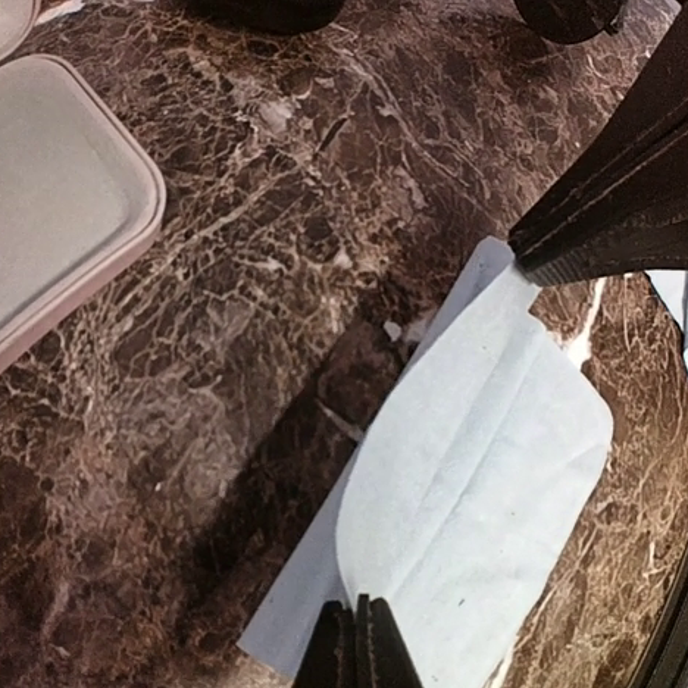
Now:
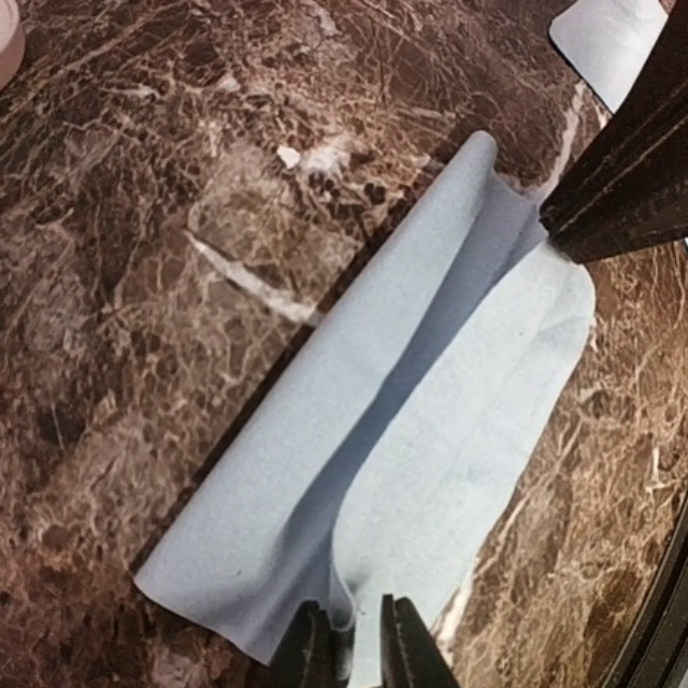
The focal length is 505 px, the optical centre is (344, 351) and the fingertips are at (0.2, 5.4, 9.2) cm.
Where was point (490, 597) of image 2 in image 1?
[524, 665]
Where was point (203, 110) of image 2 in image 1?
[324, 287]
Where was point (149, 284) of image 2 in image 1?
[289, 443]
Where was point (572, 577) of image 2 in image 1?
[584, 646]
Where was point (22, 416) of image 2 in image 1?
[184, 550]
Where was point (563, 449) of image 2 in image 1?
[582, 550]
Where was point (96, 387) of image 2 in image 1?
[247, 526]
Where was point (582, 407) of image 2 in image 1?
[598, 517]
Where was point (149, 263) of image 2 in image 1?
[288, 426]
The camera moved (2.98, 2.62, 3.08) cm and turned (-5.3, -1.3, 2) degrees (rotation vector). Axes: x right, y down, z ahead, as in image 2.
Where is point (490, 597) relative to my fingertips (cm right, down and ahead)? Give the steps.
In image 1: (524, 665)
Lens distortion: too large to triangulate
Depth by eye ≈ 11.9 cm
Right of the camera ≈ 3.9 cm
Down from the camera ≈ 6.5 cm
Offset = (right, down, depth) - fingertips = (3.9, 6.5, 11.9) - (0.2, 5.4, 9.2) = (3.7, 1.1, 2.7) cm
Would closing now pinch that exact spot? no
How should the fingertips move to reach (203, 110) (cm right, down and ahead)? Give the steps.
In image 1: (324, 287)
Lens distortion: too large to triangulate
Depth by eye ≈ 10.6 cm
Right of the camera ≈ -3.3 cm
Down from the camera ≈ -5.6 cm
Offset = (right, down, depth) - fingertips = (-3.3, -5.6, 10.6) - (0.2, 5.4, 9.2) = (-3.5, -11.0, 1.4) cm
Would closing now pinch that exact spot? no
